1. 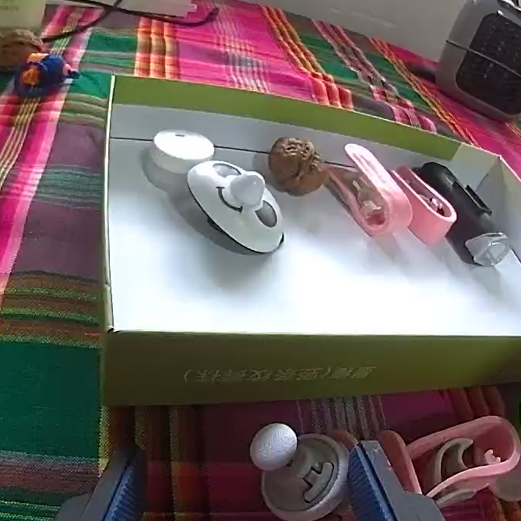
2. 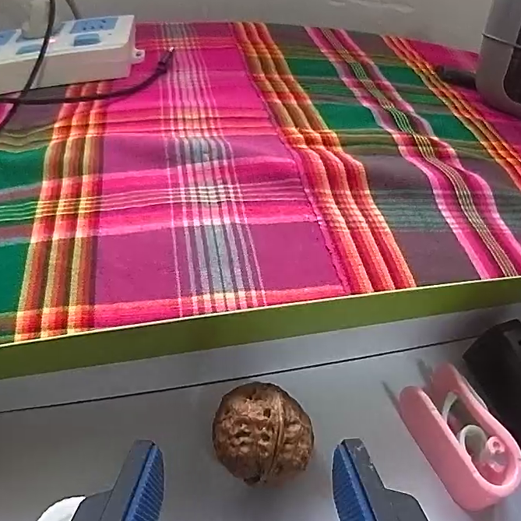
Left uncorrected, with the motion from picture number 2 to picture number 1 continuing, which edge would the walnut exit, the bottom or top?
Top.
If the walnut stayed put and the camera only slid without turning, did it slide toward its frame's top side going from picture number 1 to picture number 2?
Yes.
